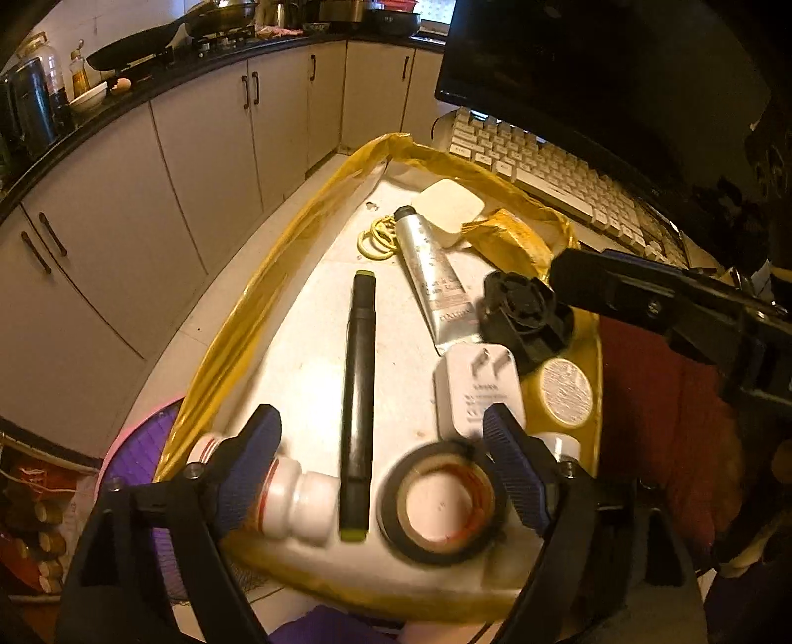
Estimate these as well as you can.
Input: If the white bottle at (297, 501) should be pushed away from the white charger plug at (475, 392), do the fingers go on its right or left side in the camera image?
Output: right
Input: If you packed items into a bag while scanning the picture left to right, would the white bottle at (297, 501) go in after the white charger plug at (475, 392)?
Output: no
Input: Pulled directly away from the camera, would the white charger plug at (475, 392) lead the way ahead of the white bottle at (297, 501)?
Output: yes
